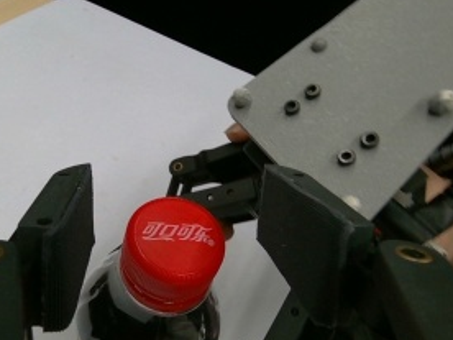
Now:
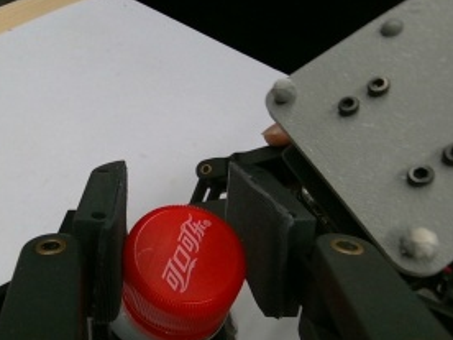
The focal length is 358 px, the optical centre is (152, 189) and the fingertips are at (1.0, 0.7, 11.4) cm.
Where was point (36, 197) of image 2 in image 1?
[15, 206]
